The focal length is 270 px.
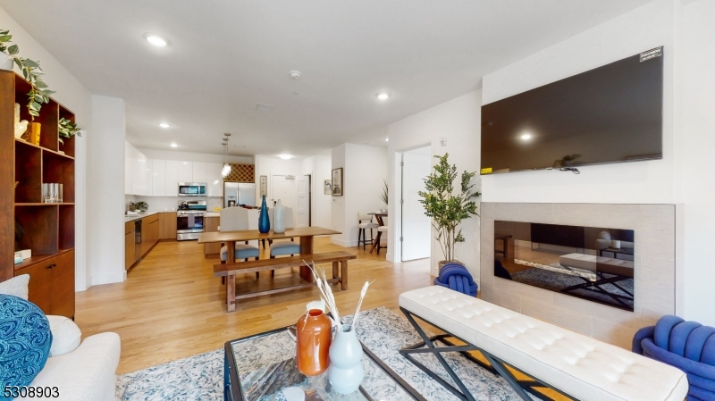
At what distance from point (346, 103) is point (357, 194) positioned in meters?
2.94

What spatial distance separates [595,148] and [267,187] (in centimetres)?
772

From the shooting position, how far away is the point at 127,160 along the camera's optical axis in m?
4.86

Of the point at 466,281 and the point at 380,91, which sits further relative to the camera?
the point at 380,91

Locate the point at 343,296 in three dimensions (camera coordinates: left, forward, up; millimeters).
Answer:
(165, 3197, -1152)

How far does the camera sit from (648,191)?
77.3 inches

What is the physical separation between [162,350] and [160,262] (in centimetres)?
341

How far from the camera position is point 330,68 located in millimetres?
2818

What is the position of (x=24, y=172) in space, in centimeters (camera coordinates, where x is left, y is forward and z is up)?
(240, 193, 20)

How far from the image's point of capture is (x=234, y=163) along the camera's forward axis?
26.3 ft

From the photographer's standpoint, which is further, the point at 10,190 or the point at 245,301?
the point at 245,301

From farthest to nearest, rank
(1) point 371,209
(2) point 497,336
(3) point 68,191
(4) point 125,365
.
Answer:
(1) point 371,209 > (3) point 68,191 > (4) point 125,365 > (2) point 497,336

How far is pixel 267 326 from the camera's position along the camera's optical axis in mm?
2404

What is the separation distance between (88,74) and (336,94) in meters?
2.75

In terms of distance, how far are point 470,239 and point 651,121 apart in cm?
197

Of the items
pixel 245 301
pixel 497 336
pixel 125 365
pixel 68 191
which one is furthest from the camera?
pixel 245 301

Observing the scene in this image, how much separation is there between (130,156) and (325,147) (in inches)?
159

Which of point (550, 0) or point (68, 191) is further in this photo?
point (68, 191)

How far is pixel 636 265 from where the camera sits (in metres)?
2.00

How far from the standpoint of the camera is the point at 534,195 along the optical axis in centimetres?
264

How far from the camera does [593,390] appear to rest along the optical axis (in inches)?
42.2

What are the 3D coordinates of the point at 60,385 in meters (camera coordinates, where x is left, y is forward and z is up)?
(1.11, 1.00, -0.69)

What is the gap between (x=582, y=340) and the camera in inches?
54.6
